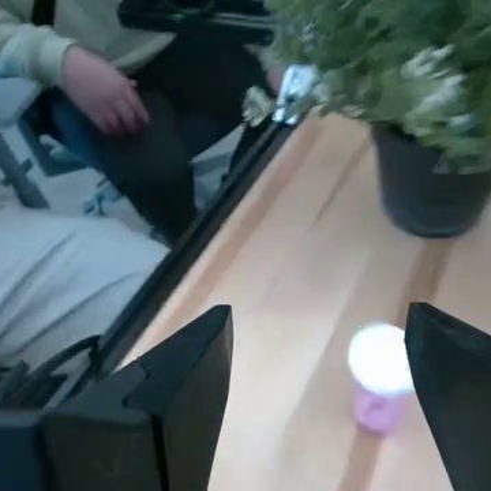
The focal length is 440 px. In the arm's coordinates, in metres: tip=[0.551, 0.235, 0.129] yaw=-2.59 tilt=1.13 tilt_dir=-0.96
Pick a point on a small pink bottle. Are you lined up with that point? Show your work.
Small pink bottle: pixel (378, 377)
Where the gripper would land if lowered vertically: (338, 475)
Gap right in the image ≈ 0.017 m
Gap up in the image ≈ 0.015 m
Image right, in the arm's axes = (cos(yaw), sin(yaw)) = (cos(-2.59), sin(-2.59)) = (-0.852, -0.524)
Image up, in the arm's axes = (-sin(yaw), cos(yaw)) = (0.524, -0.852)
Move = gap right × image right + gap up × image up = 0.017 × (-0.852, -0.524) + 0.015 × (0.524, -0.852) = (-0.007, -0.022) m
Goal = tip + move = (0.551, 0.235) + (-0.007, -0.022) = (0.544, 0.213) m
Distance to move = √((-0.007)² + (-0.022)²) = 0.023 m
Lined up (within 0.02 m)? 0.023 ≥ 0.02, so no
